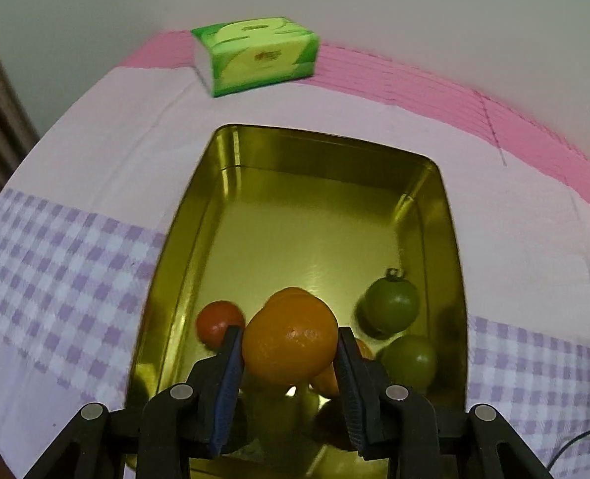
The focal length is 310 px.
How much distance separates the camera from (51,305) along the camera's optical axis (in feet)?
0.578

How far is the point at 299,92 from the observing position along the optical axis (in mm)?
329

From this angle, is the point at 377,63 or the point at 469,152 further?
the point at 377,63

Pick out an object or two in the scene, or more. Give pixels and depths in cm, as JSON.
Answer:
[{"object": "gold tin", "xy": [315, 215], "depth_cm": 23.4}, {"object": "green tissue pack", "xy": [256, 52], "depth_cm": 28.5}, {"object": "red tomato", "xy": [218, 320], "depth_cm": 16.1}]

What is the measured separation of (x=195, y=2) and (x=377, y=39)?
30.6 centimetres

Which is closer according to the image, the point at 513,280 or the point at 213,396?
the point at 213,396

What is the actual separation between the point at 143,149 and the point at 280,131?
14.3 cm

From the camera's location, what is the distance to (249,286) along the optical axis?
0.658 ft

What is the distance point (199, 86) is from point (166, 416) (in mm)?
358

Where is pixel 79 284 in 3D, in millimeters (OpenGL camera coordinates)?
(-163, -32, -188)

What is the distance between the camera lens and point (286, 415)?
16.1cm

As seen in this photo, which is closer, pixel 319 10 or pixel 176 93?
pixel 176 93

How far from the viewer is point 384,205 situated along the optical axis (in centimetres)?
24.7

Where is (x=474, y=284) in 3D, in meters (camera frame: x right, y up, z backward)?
(0.148, -0.036, -0.219)

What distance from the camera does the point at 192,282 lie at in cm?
19.7

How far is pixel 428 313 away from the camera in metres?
0.199

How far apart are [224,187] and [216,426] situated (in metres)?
0.199

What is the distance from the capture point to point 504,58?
1.092 ft
